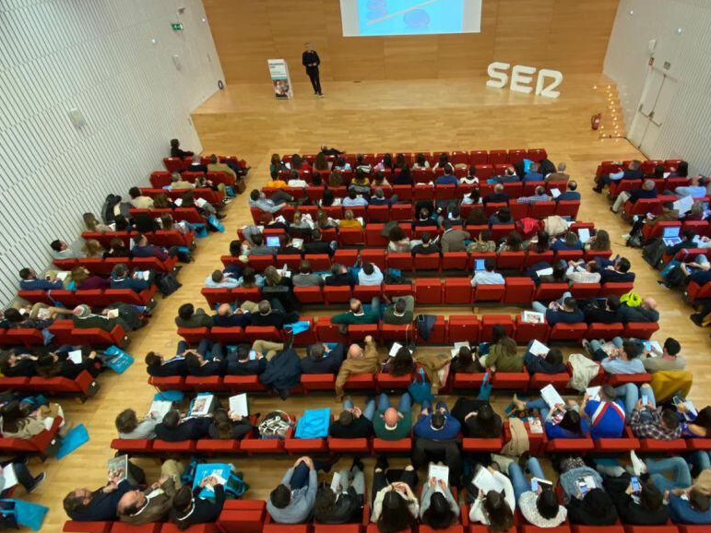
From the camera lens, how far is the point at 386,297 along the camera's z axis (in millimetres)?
6365

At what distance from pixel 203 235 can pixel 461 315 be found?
581cm

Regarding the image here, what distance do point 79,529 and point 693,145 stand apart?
1197cm

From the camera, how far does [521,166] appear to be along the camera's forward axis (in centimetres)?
908

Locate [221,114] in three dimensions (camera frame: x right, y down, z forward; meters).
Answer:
(-3.63, -4.21, 12.63)

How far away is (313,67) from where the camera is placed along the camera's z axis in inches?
516

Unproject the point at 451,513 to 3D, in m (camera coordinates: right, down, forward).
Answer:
(0.86, 2.17, 3.75)

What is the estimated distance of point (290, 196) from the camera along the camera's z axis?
9004 millimetres

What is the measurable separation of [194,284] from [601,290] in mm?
6716

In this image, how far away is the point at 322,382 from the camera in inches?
207

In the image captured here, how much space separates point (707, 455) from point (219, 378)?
5410 mm

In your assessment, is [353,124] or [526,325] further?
[353,124]

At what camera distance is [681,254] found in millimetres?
6487

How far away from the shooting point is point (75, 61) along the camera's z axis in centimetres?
898

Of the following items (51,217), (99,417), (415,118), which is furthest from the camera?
(415,118)

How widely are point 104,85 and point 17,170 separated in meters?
2.96

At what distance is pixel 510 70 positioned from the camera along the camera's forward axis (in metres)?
13.1

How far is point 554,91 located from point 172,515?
1316cm

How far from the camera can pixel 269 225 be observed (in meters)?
8.40

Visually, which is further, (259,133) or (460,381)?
(259,133)

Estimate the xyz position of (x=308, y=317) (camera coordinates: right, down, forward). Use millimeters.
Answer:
(-702, 813, 7022)

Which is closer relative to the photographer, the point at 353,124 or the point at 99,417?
the point at 99,417

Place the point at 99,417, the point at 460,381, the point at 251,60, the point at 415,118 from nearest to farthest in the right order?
the point at 460,381 < the point at 99,417 < the point at 415,118 < the point at 251,60
